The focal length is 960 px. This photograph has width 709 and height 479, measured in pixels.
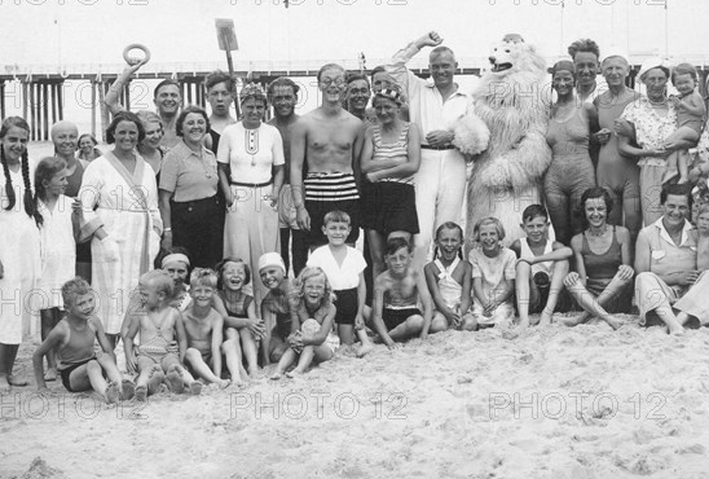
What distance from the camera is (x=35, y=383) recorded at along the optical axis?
18.3 feet

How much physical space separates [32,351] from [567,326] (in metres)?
3.61

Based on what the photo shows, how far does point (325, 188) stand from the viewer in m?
6.14

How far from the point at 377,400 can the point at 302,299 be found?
1008 mm

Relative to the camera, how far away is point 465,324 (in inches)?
240

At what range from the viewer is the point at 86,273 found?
5.92 meters

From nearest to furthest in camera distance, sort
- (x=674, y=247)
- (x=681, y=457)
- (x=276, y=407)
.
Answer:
1. (x=681, y=457)
2. (x=276, y=407)
3. (x=674, y=247)

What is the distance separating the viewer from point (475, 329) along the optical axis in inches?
240

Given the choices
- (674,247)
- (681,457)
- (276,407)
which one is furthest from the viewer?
(674,247)

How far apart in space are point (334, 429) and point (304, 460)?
382mm

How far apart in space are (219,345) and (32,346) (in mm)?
2050

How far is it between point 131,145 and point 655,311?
3308mm

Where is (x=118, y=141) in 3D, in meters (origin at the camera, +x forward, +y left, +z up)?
(5.73, 1.41, 0.58)

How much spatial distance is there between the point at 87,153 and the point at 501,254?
3777 mm

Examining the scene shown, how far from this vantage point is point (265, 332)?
222 inches

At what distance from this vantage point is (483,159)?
21.1ft

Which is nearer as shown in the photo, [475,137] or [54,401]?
[54,401]

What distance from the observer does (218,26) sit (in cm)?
789

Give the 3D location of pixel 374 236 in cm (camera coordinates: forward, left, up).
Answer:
(631, -13, 2)

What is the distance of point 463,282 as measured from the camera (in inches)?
244

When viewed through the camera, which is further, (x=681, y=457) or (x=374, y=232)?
(x=374, y=232)

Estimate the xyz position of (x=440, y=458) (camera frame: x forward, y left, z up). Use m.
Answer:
(4.14, -0.37, -0.95)
